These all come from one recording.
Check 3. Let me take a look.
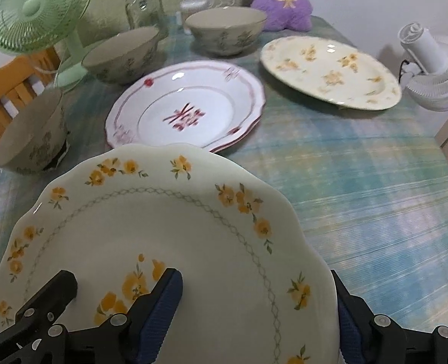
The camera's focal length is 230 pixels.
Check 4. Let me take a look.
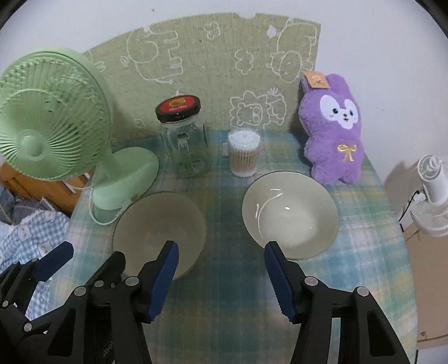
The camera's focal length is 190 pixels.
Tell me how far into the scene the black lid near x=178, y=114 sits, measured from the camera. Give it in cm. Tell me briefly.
24.8 cm, roughly.
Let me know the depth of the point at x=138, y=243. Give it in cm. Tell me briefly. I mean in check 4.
Somewhere near 22.5 cm.
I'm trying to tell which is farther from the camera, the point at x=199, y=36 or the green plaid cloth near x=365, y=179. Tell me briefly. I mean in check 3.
The point at x=199, y=36 is further away.
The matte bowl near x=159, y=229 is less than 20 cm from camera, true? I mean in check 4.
No
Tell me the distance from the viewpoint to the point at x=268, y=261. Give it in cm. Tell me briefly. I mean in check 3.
The depth is 10.6 cm.
